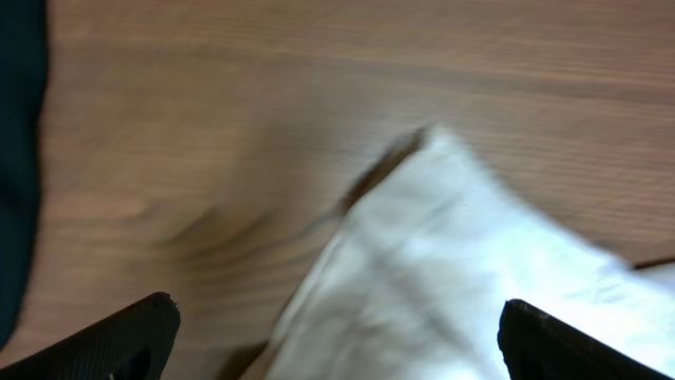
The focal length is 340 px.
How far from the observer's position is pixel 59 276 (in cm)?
18.7

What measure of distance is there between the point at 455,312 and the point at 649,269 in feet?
0.39

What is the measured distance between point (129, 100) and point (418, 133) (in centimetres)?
16.6

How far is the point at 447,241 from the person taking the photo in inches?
7.70

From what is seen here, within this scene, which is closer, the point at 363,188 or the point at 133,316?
the point at 133,316

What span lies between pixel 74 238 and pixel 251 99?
0.410ft

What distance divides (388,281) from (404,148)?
7.6 centimetres

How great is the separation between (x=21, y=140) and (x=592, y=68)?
0.33m

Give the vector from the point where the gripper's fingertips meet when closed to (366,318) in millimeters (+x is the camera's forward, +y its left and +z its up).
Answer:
(97, -17, -37)

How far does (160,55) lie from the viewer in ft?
0.64

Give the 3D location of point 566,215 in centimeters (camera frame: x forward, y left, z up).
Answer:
(19.9, -13.4, -1.4)

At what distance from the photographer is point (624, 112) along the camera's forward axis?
203 millimetres

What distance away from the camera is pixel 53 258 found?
18.8 cm

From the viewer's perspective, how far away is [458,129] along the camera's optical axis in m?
0.20

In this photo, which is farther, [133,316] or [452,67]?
[452,67]

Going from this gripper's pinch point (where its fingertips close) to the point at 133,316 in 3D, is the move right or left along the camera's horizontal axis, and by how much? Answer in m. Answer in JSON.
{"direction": "left", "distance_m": 0.046}

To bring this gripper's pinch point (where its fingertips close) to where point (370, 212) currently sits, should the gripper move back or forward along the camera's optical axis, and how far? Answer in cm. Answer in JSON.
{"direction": "forward", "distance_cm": 10.0}

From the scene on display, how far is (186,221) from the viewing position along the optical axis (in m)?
0.19

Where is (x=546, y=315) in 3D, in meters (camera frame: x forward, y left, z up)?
(0.080, -0.049, -0.029)

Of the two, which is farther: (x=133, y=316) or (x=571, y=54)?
(x=571, y=54)

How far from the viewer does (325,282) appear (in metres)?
0.19

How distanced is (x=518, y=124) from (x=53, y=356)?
22.1cm

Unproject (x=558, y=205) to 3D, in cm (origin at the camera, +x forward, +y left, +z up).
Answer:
(19.9, -12.9, -0.8)

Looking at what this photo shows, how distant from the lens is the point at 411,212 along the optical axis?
7.71 inches

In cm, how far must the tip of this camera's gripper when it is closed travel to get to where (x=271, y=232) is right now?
10.4
